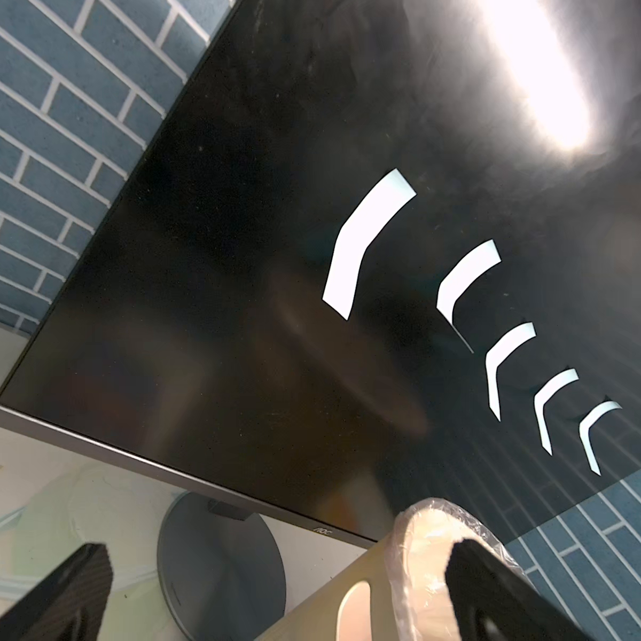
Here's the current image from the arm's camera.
Q: how far sideways is the glossy black monitor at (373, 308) from the tool tip
(in cm)
A: 5.8 centimeters to the right
Q: How far from the camera would you say the glossy black monitor is? (in cm)
A: 22.4 centimeters
